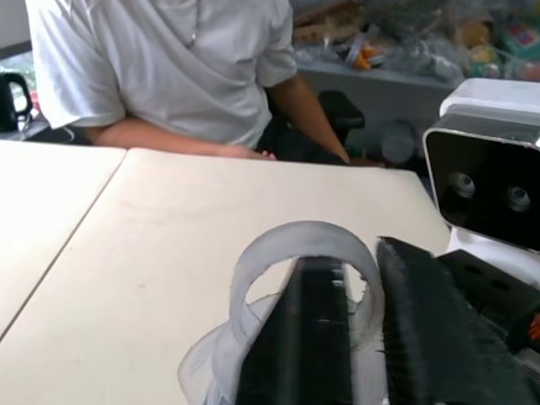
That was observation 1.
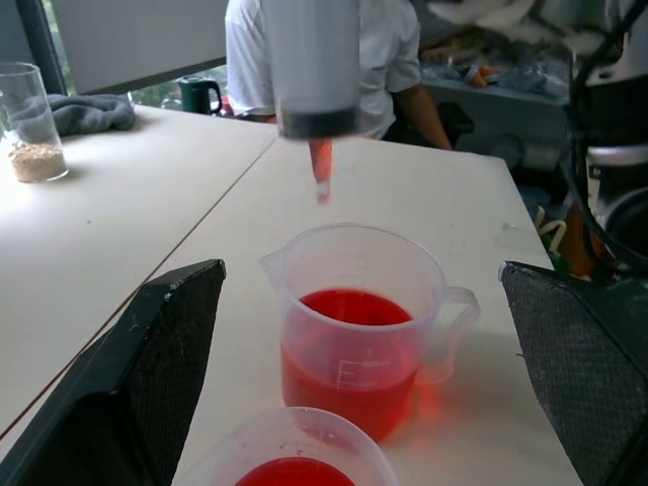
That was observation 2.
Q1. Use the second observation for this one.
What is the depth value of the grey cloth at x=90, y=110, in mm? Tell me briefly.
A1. The depth of the grey cloth at x=90, y=110 is 589 mm.

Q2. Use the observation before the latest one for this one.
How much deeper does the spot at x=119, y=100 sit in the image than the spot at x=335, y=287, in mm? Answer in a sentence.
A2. Along the viewing axis, the spot at x=119, y=100 lies beyond the spot at x=335, y=287 by 816 mm.

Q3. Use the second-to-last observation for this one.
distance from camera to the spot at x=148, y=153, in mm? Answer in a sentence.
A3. Measured from the camera, the spot at x=148, y=153 is 657 mm away.

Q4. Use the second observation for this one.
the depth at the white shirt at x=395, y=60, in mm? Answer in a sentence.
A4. The distance from the camera to the white shirt at x=395, y=60 is 950 mm.

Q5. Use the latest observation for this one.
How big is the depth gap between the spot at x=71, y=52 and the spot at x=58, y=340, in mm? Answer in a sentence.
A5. Compared with the spot at x=58, y=340, the spot at x=71, y=52 is farther from the lens by 720 mm.

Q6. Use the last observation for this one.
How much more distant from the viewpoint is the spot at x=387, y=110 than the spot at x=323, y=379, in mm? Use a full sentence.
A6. The depth of the spot at x=387, y=110 minus the depth of the spot at x=323, y=379 comes out to 813 mm.

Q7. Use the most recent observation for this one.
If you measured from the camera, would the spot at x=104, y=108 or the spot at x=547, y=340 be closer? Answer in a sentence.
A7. For the spot at x=104, y=108 versus the spot at x=547, y=340, closer to the camera is the spot at x=547, y=340.

